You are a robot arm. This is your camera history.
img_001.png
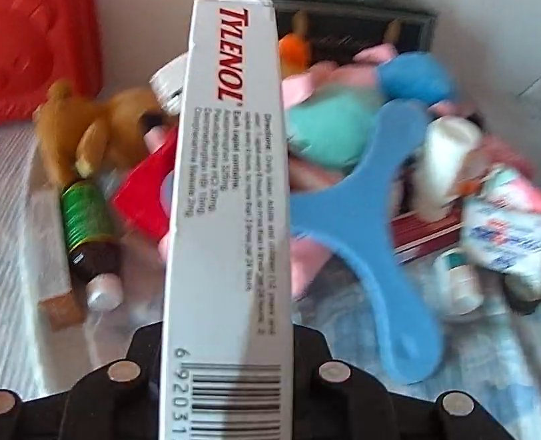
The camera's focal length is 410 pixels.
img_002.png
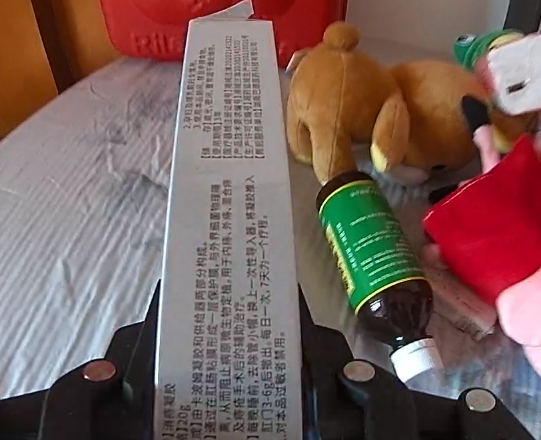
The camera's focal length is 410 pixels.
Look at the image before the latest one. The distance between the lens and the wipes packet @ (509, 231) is 36.9 cm.
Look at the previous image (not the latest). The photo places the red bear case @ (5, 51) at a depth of 42.8 cm.
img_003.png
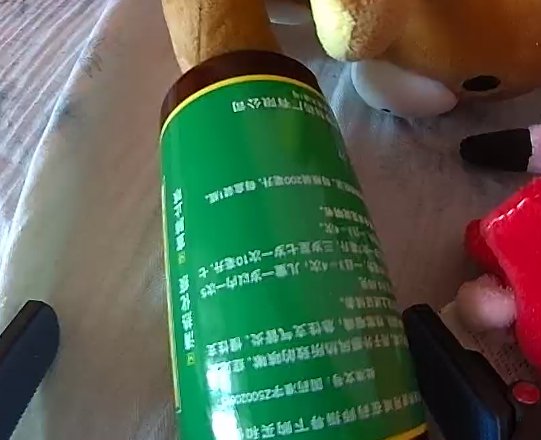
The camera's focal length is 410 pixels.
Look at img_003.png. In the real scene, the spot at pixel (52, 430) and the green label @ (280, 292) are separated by 7.3 cm, point to point.
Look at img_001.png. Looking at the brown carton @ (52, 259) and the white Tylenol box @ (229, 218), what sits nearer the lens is the white Tylenol box.
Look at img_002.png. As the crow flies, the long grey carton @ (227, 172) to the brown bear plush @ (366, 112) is 20.0 cm.
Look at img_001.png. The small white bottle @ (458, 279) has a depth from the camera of 34.9 cm.
